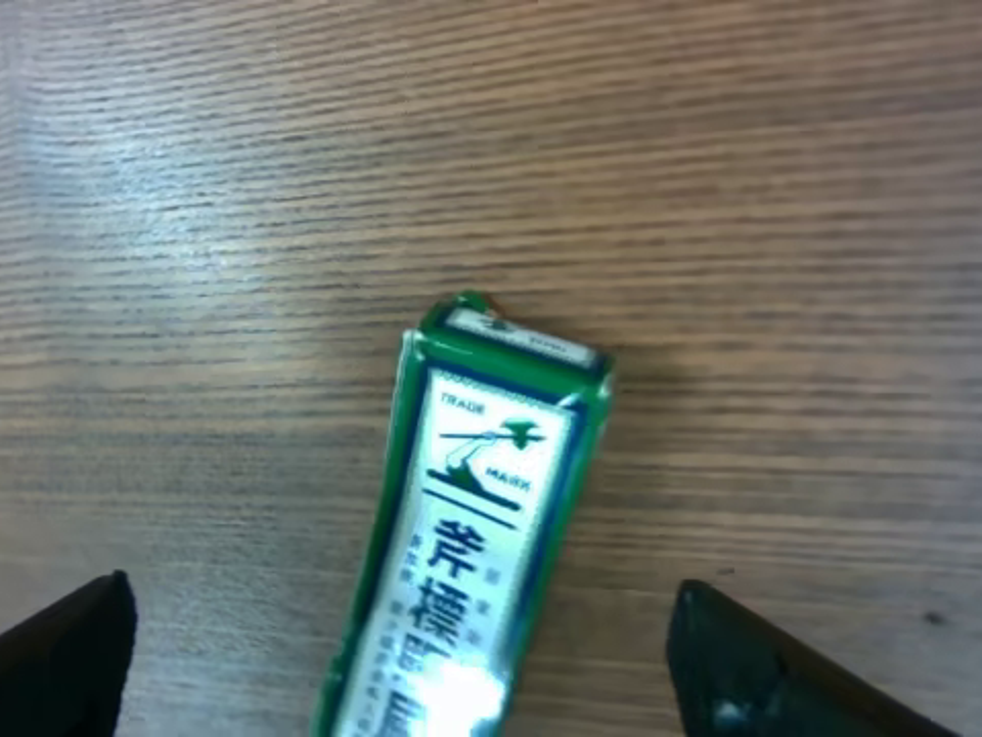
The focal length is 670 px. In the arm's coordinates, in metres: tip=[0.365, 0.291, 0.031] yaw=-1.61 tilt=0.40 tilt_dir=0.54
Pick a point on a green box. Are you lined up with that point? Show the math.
Green box: pixel (504, 387)
Going straight down, the gripper lands at: (421, 569)
Offset right in the picture: about 0.013 m
Offset up in the picture: about 0.031 m
Picture right, in the arm's axes = (cos(yaw), sin(yaw)) = (cos(-1.61), sin(-1.61)) = (-0.039, -0.999)
Picture up, in the arm's axes = (-sin(yaw), cos(yaw)) = (0.999, -0.039)
Move = offset right * picture right + offset up * picture up = 0.013 * (-0.039, -0.999) + 0.031 * (0.999, -0.039) = (0.030, -0.014) m
New position = tip + move = (0.365, 0.291) + (0.030, -0.014) = (0.395, 0.277) m
Length of the move = sqrt(0.030^2 + (-0.014)^2) = 0.033 m
Lined up (within 0.02 m)? 0.033 >= 0.02, so no
